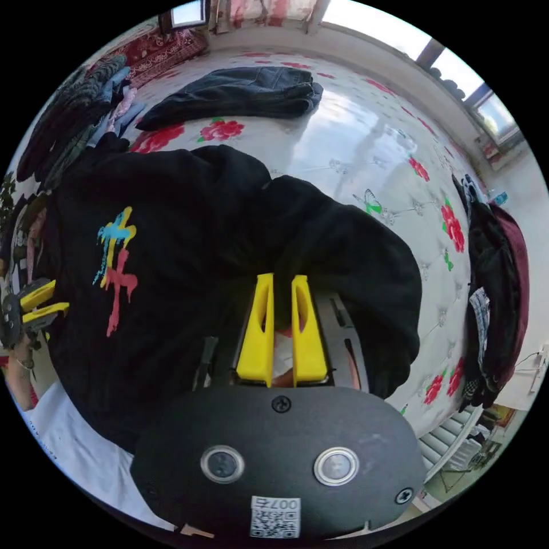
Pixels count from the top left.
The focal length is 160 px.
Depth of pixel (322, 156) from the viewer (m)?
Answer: It's 0.20 m away.
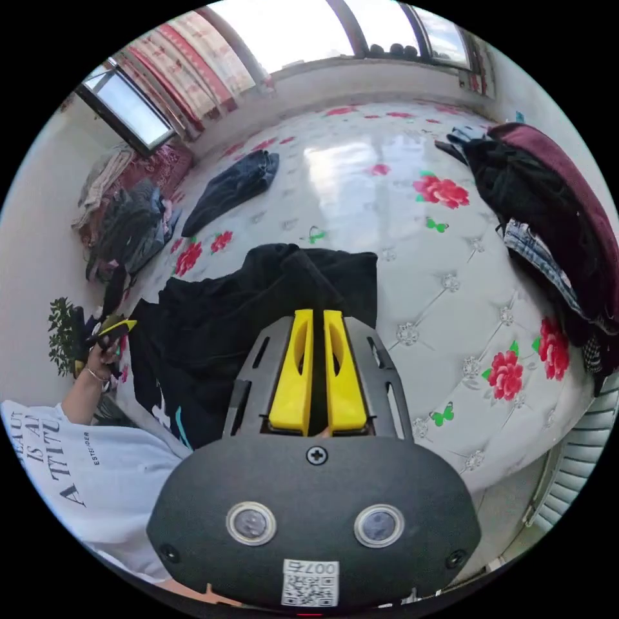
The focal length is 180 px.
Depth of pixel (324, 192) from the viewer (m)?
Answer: It's 0.37 m away.
